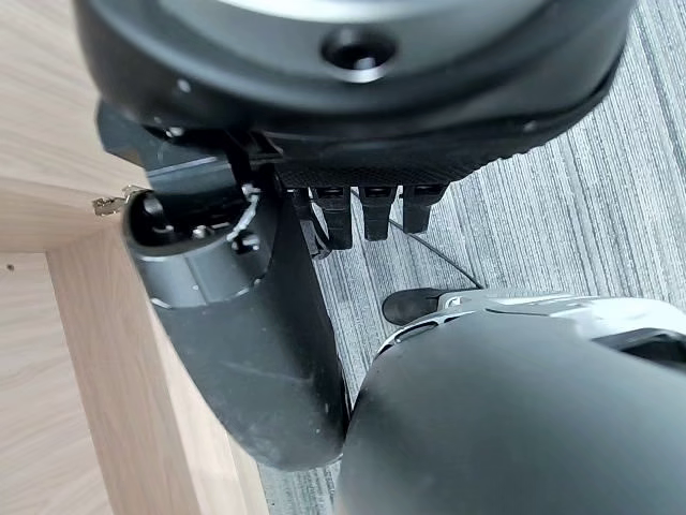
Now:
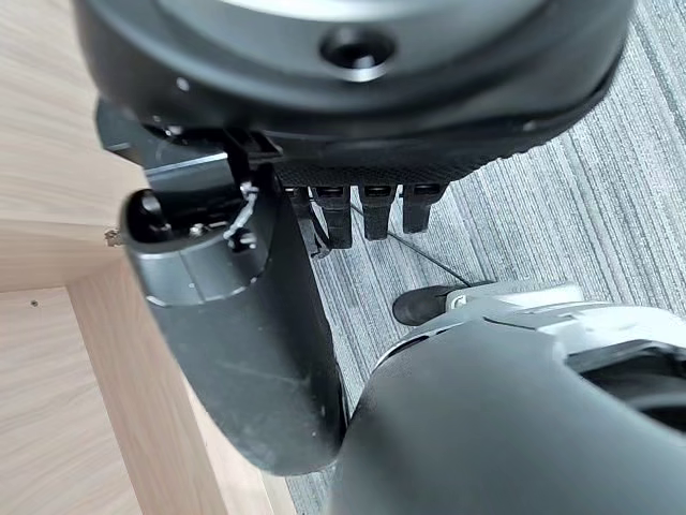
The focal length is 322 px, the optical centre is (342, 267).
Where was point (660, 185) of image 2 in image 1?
[653, 211]
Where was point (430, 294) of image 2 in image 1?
[420, 296]
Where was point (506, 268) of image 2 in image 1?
[497, 277]
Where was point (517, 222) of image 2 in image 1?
[512, 233]
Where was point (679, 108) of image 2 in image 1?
[678, 139]
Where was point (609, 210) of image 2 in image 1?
[602, 231]
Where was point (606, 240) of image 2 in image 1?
[595, 259]
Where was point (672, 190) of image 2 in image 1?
[663, 217]
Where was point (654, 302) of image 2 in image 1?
hidden
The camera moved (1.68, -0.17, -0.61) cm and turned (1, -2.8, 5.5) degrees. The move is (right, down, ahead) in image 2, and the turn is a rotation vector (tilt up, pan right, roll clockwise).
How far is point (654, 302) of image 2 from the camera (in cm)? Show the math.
Match in image 1: hidden, so can't triangulate
Depth ≈ 50.4 cm
